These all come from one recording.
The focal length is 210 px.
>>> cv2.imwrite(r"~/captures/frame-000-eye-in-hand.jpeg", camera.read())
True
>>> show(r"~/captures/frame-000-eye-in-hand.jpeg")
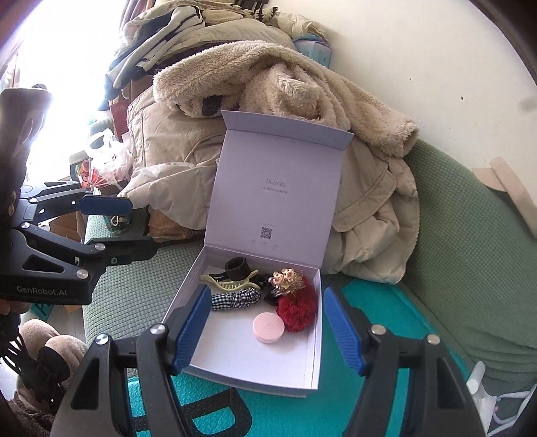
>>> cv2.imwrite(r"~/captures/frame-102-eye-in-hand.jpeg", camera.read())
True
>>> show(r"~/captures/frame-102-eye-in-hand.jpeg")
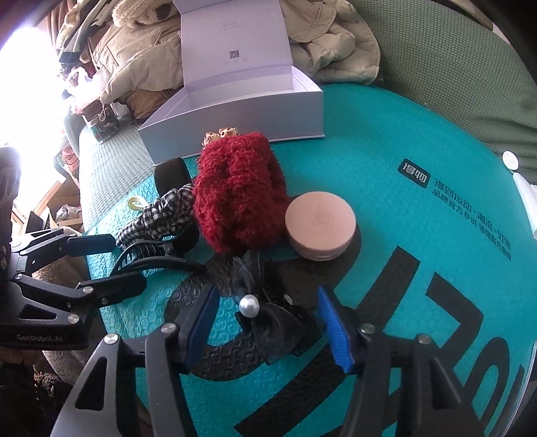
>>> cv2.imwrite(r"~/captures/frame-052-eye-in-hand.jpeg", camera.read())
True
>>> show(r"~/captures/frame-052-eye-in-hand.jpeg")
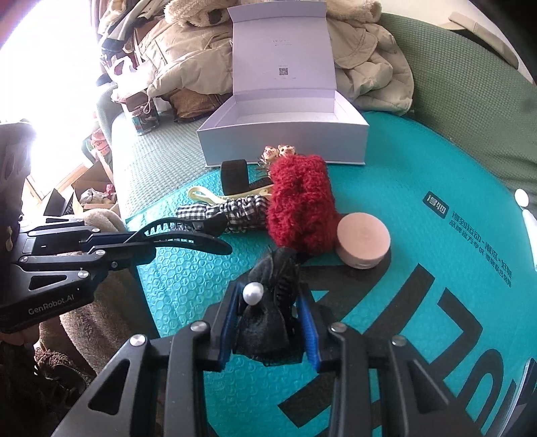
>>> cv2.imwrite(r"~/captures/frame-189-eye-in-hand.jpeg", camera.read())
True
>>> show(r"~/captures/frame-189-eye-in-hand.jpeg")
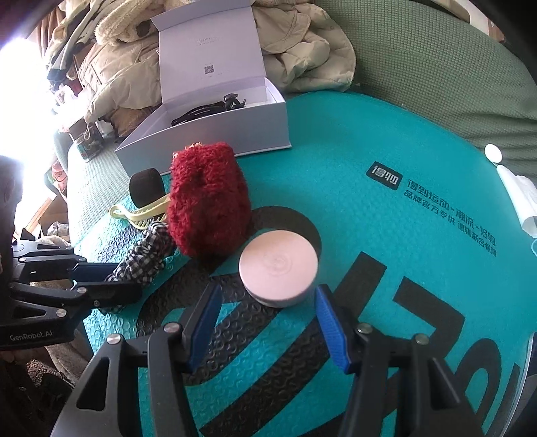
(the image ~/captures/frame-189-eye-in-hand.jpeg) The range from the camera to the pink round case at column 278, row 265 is 12.5cm.
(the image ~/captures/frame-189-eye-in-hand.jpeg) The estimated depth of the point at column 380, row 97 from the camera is 39.8cm.
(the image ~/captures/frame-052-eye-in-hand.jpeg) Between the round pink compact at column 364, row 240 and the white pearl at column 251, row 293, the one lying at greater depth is the round pink compact.
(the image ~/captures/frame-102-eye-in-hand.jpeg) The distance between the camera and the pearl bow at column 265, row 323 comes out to 9.3cm.
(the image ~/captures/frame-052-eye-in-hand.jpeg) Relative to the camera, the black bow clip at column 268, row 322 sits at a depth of 8.7cm.
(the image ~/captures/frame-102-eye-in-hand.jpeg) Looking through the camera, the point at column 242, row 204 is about 11.3cm away.
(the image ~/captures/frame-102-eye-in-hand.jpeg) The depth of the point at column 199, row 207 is 12.2cm.
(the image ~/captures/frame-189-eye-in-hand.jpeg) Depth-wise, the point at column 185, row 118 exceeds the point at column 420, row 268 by 21.6cm.
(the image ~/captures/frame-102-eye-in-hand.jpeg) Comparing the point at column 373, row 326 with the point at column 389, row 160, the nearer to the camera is the point at column 373, row 326.
